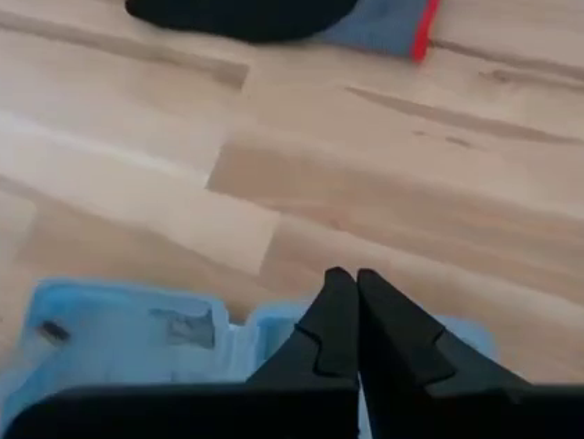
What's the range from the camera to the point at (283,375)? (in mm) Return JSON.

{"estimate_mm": 59}

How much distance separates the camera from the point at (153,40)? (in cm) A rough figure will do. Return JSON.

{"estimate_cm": 32}

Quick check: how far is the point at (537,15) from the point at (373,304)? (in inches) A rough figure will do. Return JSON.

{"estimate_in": 10}

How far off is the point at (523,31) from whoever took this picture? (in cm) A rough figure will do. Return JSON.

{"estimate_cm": 26}

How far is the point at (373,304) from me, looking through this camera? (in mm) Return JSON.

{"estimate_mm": 83}

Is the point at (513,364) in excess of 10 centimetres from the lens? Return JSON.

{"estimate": true}

